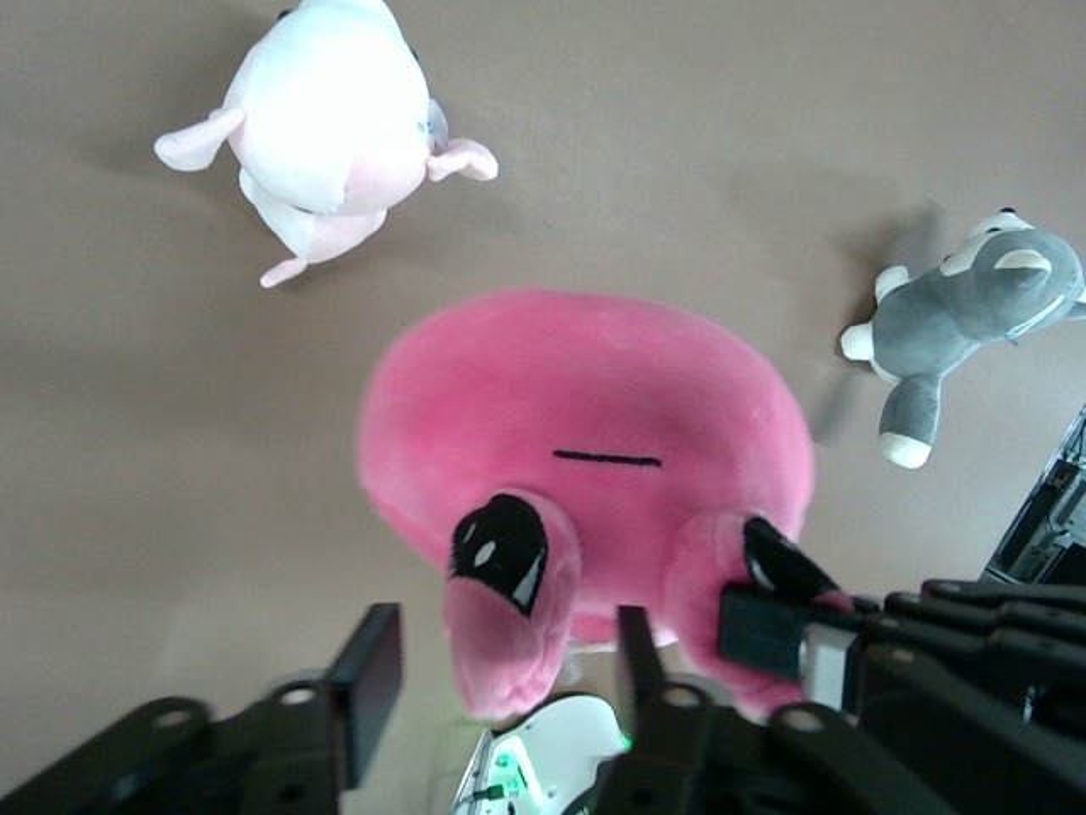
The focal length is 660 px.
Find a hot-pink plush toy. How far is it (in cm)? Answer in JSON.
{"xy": [574, 450], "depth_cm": 24.3}
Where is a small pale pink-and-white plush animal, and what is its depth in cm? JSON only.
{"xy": [330, 119], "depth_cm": 30.7}
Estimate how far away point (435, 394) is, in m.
0.256
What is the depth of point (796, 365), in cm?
71.9
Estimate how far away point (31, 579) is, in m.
0.478
